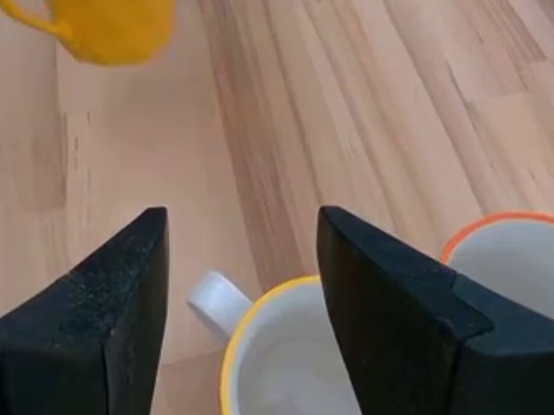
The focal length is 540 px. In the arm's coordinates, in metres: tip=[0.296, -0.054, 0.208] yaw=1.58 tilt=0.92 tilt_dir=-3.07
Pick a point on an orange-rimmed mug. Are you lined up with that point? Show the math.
Orange-rimmed mug: at (528, 254)
Where the gripper would land if lowered vertically: (246, 339)
Gap right in the image ≈ 0.123 m
Gap up in the image ≈ 0.037 m
Image right, in the arm's axes = (cos(yaw), sin(yaw)) = (cos(1.58), sin(1.58)) = (-0.009, 1.000)
Image up, in the arm's axes = (-sin(yaw), cos(yaw)) = (-1.000, -0.009)
Move = gap right · image right + gap up · image up = 0.123 · (-0.009, 1.000) + 0.037 · (-1.000, -0.009) = (-0.038, 0.123) m
Goal = tip + move = (0.296, -0.054) + (-0.038, 0.123) = (0.258, 0.069) m
Distance to move = √((-0.038)² + 0.123²) = 0.129 m
Lined up (within 0.02 m)? 0.129 ≥ 0.02, so no
